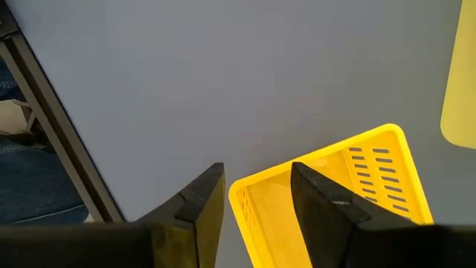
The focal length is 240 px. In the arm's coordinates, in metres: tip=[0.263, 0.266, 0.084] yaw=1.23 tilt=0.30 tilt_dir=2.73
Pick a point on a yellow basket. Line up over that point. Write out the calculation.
Yellow basket: pixel (366, 162)
Going straight down, the gripper lands at: (247, 150)
Offset right in the picture ≈ 0.087 m
Offset up in the picture ≈ -0.006 m
Picture right, in the arm's axes = (cos(yaw), sin(yaw)) = (cos(1.23), sin(1.23)) = (0.334, 0.942)
Picture up, in the arm's axes = (-sin(yaw), cos(yaw)) = (-0.942, 0.334)
Move = offset right × picture right + offset up × picture up = 0.087 × (0.334, 0.942) + (-0.006) × (-0.942, 0.334) = (0.035, 0.080) m
New position = tip + move = (0.263, 0.266) + (0.035, 0.080) = (0.298, 0.346) m
Length of the move = √(0.035² + 0.080²) = 0.087 m
Already lined up (within 0.02 m)? 0.087 ≥ 0.02, so no
